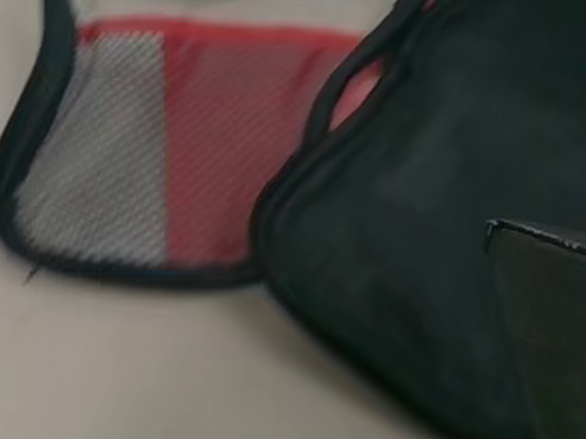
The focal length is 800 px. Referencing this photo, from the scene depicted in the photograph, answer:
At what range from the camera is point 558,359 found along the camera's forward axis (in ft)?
0.304

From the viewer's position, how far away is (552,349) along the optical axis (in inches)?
3.71

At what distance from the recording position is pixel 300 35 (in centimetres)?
31.6

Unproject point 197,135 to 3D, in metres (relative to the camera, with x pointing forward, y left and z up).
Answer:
(0.302, 0.037, 0.033)

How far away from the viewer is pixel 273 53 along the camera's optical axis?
31.5 cm

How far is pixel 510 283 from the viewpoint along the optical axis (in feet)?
0.342

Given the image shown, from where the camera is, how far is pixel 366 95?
0.288 meters

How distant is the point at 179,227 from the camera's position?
0.915 feet

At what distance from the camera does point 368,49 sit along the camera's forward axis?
0.983ft

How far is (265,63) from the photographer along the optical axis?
31.4cm
